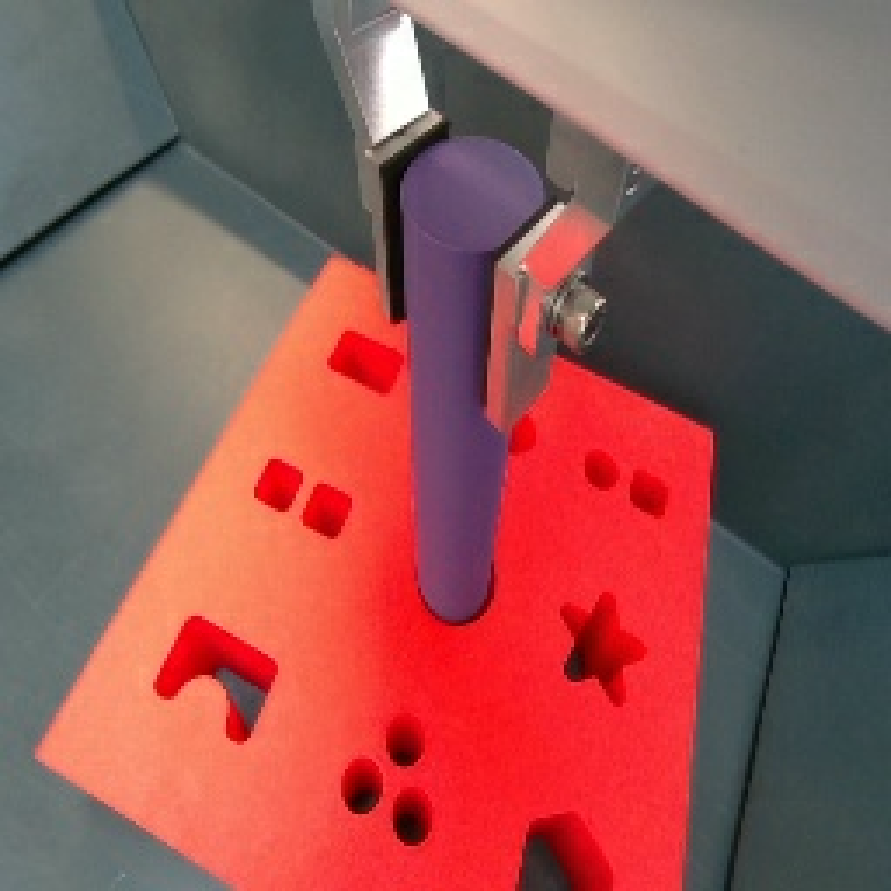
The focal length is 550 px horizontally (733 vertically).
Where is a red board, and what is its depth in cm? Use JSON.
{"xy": [388, 746], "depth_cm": 21.9}
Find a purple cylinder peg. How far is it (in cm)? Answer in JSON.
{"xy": [461, 200], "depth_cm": 12.4}
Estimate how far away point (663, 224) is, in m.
0.27
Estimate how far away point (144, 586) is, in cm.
22.4
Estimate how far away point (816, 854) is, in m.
0.22
